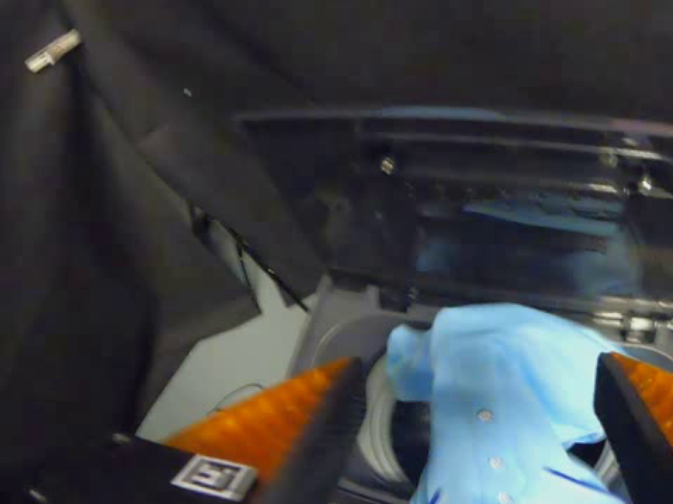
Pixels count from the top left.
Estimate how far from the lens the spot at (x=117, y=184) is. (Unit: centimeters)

Roughly 94.0 centimeters.

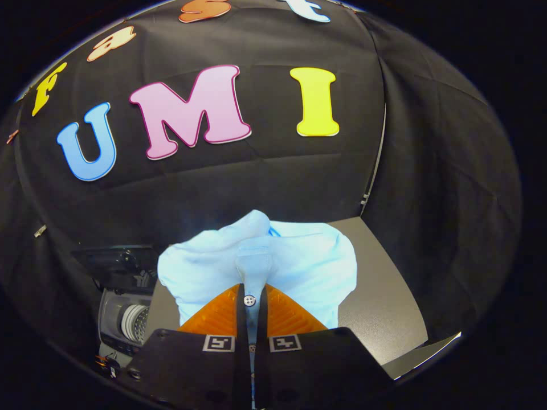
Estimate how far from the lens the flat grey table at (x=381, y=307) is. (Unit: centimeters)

Roughly 18.1 centimeters.

